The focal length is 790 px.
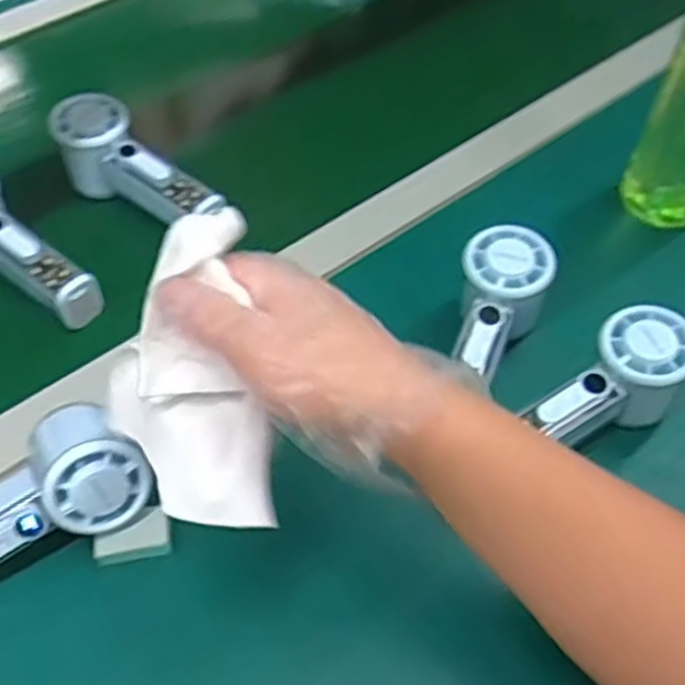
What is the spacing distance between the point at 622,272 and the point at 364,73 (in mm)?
468

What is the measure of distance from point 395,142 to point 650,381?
2.431ft

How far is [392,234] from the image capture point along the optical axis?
104.2cm

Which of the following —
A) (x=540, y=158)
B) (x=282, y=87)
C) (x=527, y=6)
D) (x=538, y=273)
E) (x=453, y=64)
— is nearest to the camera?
(x=538, y=273)

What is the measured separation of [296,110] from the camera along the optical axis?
116.2 cm

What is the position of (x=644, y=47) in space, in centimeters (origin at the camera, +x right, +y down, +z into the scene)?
(27.6, -26.7, 76.0)

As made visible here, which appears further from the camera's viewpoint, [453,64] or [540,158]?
[453,64]

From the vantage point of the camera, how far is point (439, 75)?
1056 mm

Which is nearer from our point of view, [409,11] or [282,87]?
[409,11]

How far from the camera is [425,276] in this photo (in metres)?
1.04

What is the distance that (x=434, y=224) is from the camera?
39.04 inches

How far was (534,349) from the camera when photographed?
1.00 meters

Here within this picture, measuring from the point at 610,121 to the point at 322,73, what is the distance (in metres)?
0.48

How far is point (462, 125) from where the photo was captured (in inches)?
42.15

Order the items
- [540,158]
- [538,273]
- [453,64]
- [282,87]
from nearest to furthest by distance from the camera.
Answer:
[538,273], [540,158], [453,64], [282,87]

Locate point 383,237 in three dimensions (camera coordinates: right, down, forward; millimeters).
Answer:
(53, -134, 1051)

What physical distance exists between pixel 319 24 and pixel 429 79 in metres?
0.15

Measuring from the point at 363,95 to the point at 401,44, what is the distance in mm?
87

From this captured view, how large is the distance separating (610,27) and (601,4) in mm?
29

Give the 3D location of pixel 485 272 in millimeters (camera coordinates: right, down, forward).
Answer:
(91, -43, 513)

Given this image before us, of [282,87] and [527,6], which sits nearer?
[527,6]

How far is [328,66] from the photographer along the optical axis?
43.60 inches

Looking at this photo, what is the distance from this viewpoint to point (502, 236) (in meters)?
0.53
